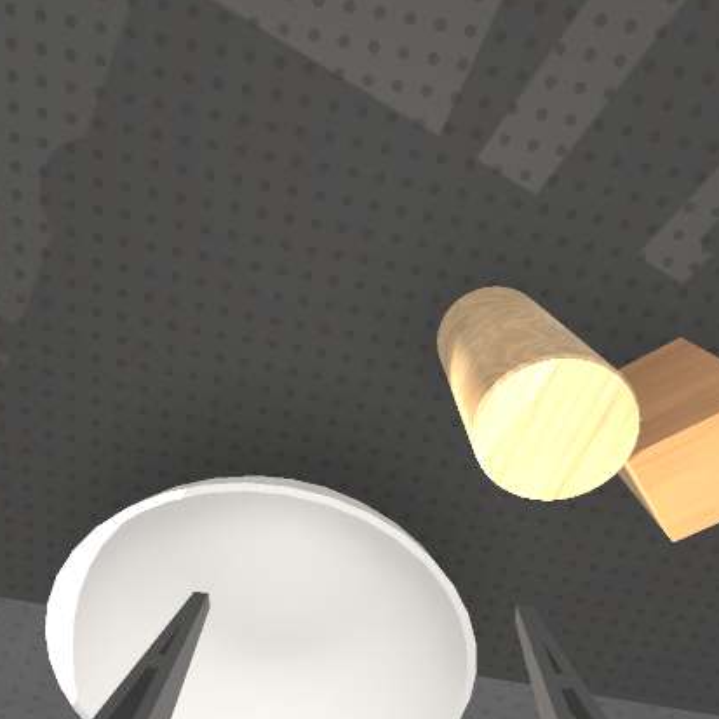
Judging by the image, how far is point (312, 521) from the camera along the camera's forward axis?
19.3 centimetres

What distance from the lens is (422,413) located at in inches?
7.07

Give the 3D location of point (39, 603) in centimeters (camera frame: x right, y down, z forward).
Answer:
(-13.8, 10.4, 21.8)

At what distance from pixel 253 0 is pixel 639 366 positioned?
16.4 centimetres

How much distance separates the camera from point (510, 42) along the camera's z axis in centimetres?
13.5

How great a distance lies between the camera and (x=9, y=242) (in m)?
0.159

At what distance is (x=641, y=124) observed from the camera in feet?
0.468

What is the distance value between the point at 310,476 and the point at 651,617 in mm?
154

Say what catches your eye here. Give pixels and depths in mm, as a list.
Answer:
- cylinder (535, 397): 108 mm
- block (705, 441): 136 mm
- bowl (282, 638): 216 mm

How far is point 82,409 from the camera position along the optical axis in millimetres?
182

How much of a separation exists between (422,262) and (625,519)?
0.423 feet

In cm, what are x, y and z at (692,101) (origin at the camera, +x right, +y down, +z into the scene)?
(9.7, -7.5, 14.0)

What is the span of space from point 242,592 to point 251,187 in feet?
0.525

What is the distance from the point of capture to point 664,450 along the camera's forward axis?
0.138 metres

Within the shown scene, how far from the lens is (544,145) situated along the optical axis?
145 mm
